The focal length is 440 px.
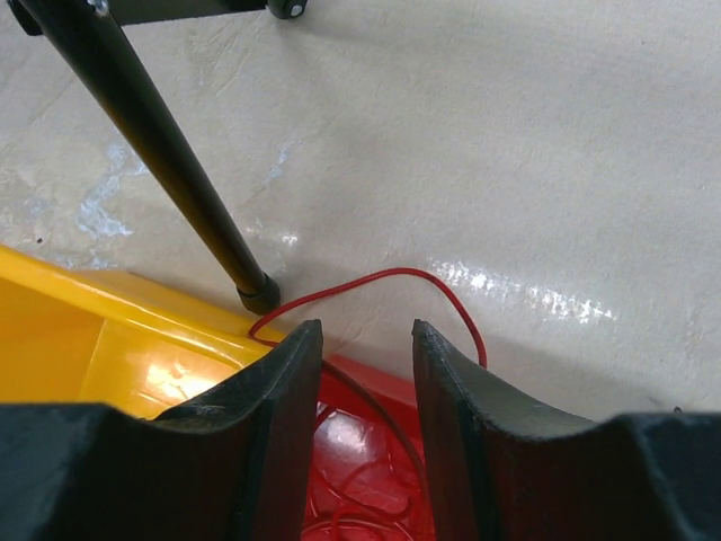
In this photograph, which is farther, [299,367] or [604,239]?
[604,239]

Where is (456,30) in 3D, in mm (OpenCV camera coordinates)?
(44, -125, 223)

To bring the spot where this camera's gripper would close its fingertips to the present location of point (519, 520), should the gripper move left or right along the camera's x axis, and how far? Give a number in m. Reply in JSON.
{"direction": "right", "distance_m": 0.020}

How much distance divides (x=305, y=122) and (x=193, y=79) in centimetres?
6.5

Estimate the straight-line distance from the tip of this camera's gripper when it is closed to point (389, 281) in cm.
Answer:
7.9

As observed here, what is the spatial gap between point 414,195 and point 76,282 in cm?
15.0

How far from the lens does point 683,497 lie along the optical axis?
0.03 metres

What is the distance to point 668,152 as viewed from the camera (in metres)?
0.22

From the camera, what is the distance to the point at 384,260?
226 mm

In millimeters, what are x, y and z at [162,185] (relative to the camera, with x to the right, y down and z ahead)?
(-60, -27, 128)

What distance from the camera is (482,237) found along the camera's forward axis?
0.22 m

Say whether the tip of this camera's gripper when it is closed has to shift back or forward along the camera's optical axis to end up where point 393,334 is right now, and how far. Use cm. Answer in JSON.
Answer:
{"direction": "forward", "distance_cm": 7.6}

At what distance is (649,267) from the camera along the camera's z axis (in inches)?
8.55

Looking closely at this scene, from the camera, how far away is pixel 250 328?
21.4 centimetres

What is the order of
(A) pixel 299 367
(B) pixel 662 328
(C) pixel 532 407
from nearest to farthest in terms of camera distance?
(C) pixel 532 407 < (A) pixel 299 367 < (B) pixel 662 328

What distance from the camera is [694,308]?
8.49 inches

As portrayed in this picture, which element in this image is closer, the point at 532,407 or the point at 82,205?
the point at 532,407

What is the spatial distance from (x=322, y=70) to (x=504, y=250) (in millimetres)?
131

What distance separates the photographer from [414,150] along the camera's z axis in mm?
225

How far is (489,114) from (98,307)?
19.3 cm

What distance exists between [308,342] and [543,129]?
171 millimetres

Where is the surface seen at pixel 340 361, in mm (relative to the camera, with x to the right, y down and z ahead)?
(-14, 42, 223)

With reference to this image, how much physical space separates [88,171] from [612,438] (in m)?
0.27

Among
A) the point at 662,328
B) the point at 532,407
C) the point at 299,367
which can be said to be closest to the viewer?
the point at 532,407

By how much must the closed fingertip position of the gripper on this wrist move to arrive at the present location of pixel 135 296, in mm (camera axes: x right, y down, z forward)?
(-82, -11, 9)

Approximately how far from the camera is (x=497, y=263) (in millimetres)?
222

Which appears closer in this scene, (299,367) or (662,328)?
(299,367)
